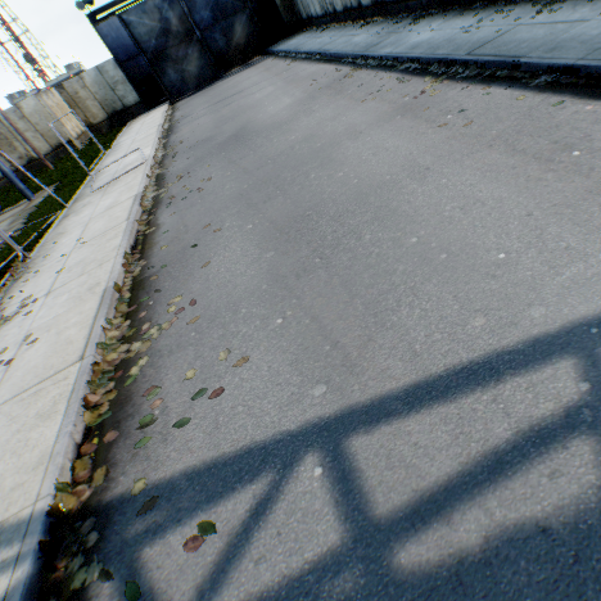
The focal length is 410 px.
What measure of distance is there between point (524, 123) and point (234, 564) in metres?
5.77

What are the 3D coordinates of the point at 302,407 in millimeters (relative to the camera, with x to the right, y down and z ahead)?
(33, 858, 3447)

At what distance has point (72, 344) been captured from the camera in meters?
5.80

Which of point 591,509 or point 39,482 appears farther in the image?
point 39,482

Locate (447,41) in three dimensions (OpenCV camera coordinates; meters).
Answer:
(3.51, -6.18, 9.03)

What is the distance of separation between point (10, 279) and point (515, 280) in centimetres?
994

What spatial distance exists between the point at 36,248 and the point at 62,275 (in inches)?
138

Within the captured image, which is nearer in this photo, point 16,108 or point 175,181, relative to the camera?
point 175,181

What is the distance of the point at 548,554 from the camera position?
80.3 inches

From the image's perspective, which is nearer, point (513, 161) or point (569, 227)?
point (569, 227)

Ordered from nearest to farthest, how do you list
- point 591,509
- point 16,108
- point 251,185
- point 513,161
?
point 591,509, point 513,161, point 251,185, point 16,108

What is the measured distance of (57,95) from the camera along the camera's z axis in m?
26.3

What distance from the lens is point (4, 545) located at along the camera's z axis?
3.63 metres

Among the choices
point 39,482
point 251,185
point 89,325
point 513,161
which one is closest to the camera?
point 39,482

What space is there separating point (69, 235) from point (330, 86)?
26.5 ft

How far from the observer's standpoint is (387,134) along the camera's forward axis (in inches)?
274

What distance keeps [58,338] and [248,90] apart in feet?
49.8

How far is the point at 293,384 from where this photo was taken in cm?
368

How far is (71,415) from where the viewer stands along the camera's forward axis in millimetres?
4558

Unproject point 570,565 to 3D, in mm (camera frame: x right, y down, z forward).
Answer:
(1300, 1260, 1972)

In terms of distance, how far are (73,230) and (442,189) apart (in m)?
9.47

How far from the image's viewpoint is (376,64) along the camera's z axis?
11.2 meters

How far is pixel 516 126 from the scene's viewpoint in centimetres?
514
